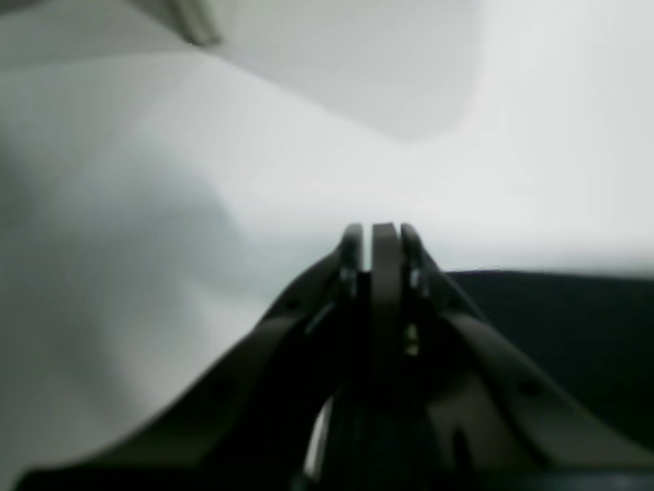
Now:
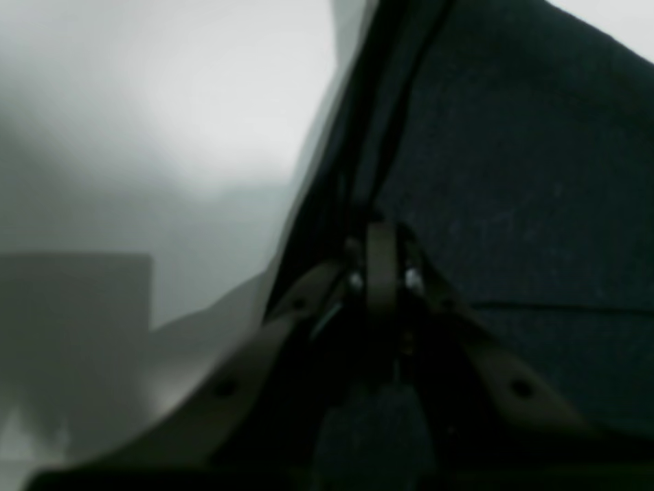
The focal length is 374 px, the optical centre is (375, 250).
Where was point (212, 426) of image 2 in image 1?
on the gripper
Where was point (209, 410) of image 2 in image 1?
on the gripper
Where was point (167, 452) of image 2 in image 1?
on the gripper
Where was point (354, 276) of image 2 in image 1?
on the gripper
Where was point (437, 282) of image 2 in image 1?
on the gripper
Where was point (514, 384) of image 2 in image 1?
on the gripper
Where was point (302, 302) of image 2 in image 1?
on the gripper
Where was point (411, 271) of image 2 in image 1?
on the gripper
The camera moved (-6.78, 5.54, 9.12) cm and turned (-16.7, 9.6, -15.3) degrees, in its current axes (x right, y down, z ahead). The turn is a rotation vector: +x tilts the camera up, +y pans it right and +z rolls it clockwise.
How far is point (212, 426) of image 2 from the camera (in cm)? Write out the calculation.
In image 1: it moves with the camera, so can't triangulate
Depth ≈ 5.5 cm
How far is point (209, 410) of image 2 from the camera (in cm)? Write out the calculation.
In image 1: it moves with the camera, so can't triangulate
Depth ≈ 5.8 cm
